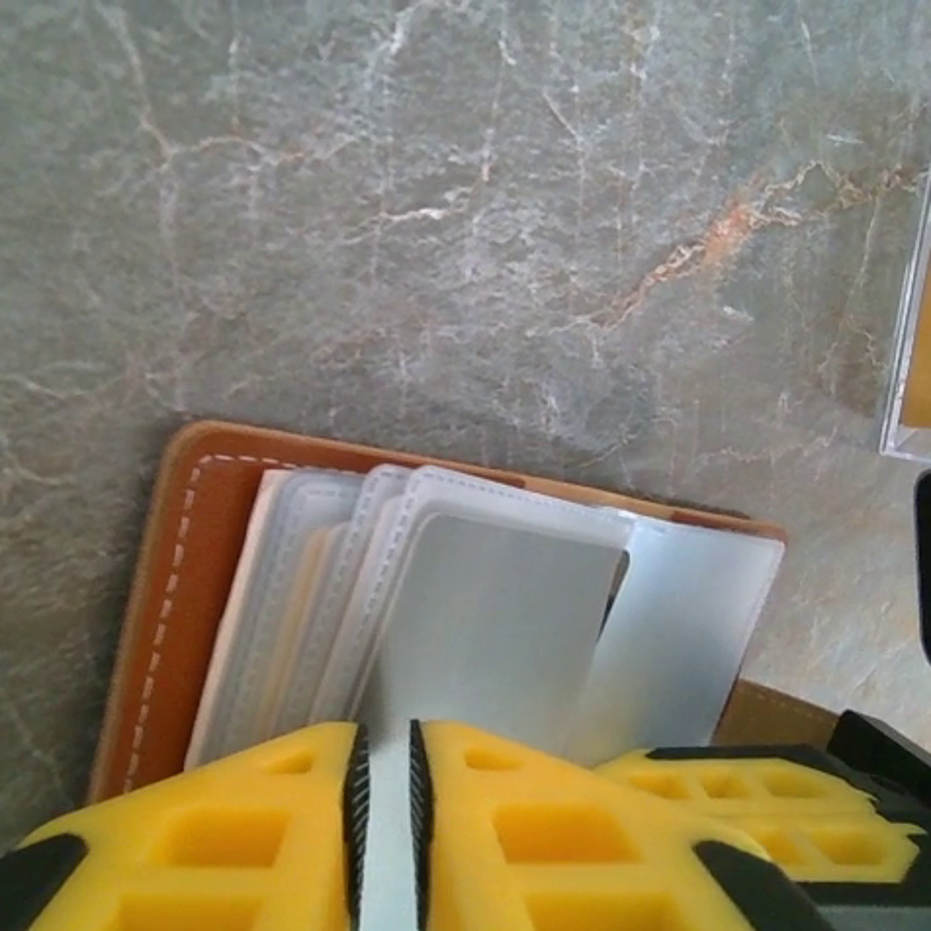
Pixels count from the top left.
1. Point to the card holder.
(x=153, y=607)
